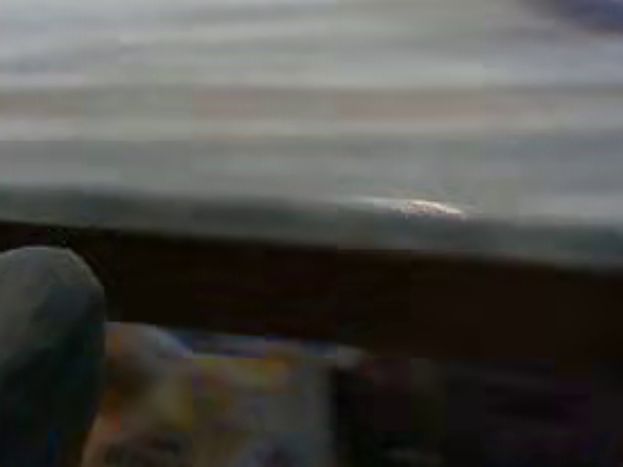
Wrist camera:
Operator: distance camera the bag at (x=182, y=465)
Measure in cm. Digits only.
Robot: 89.6
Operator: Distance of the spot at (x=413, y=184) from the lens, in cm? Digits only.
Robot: 26.4
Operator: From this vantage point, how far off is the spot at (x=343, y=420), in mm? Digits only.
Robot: 1009
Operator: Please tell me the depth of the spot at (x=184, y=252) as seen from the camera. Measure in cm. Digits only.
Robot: 28.7
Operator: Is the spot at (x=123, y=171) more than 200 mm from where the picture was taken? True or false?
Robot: true
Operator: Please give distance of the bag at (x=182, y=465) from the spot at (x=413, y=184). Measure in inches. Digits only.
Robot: 27.4
